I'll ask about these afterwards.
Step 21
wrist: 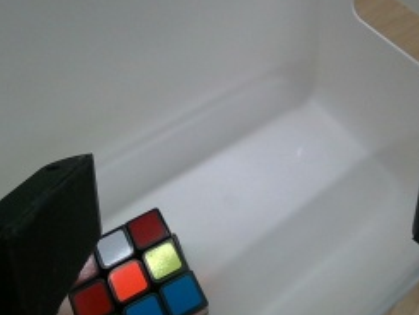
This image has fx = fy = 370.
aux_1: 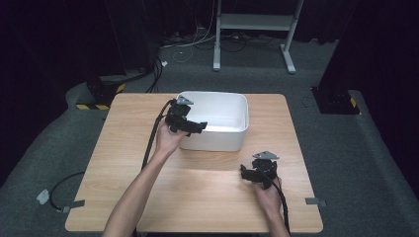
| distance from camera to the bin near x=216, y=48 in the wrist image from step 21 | 0.264 m |
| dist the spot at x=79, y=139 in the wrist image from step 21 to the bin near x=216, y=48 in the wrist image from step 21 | 0.113 m |
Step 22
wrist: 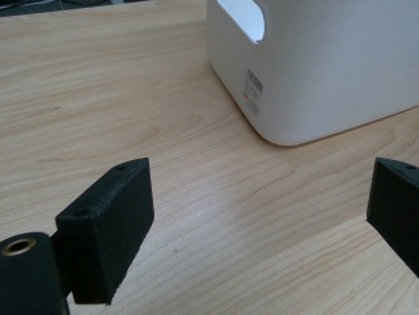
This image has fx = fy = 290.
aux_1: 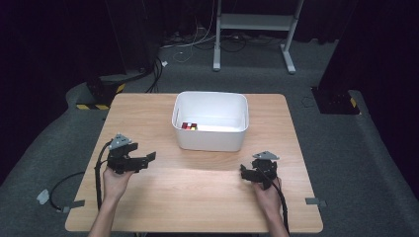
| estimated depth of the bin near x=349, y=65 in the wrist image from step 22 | 0.187 m |
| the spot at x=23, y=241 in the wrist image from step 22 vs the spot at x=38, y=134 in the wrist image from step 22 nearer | the spot at x=23, y=241 in the wrist image from step 22 |
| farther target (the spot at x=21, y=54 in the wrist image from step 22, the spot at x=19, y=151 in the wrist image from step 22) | the spot at x=21, y=54 in the wrist image from step 22 |
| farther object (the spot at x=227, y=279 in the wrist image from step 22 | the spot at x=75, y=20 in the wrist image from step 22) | the spot at x=75, y=20 in the wrist image from step 22 |
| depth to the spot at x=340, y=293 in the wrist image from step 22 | 0.190 m |
